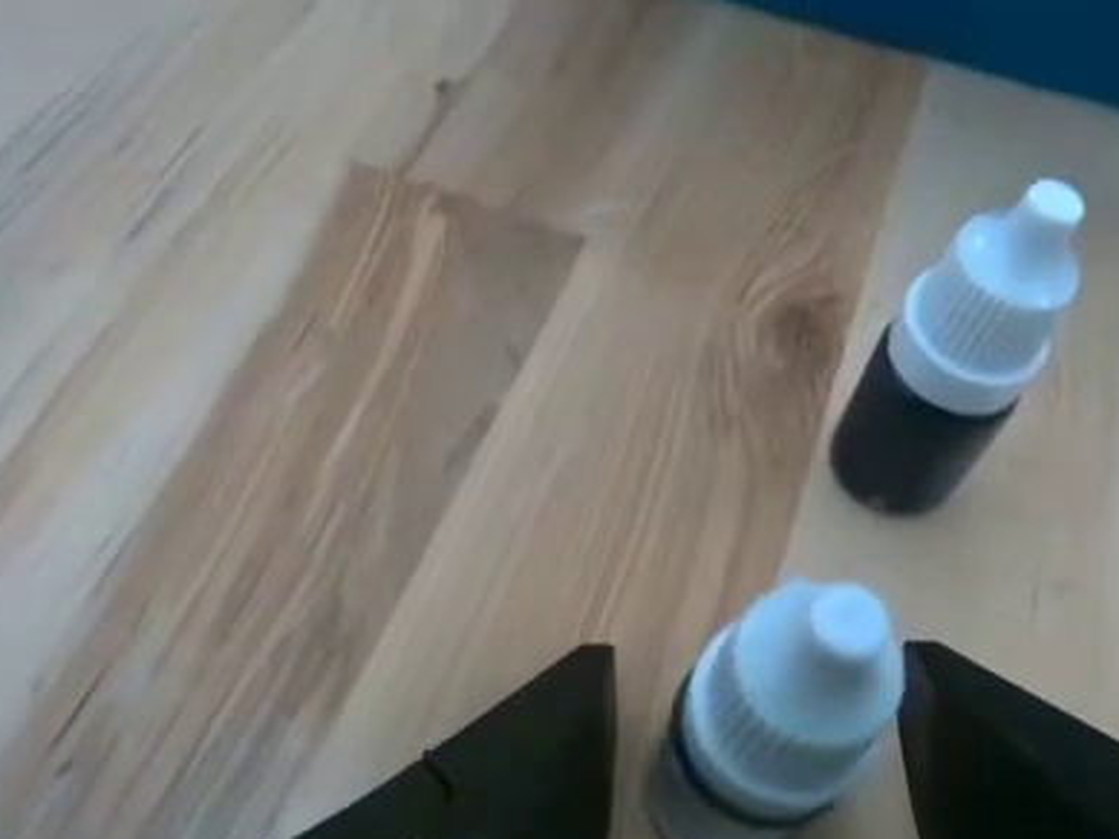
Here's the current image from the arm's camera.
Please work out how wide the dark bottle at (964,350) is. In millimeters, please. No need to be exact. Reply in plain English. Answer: About 17 millimeters across.
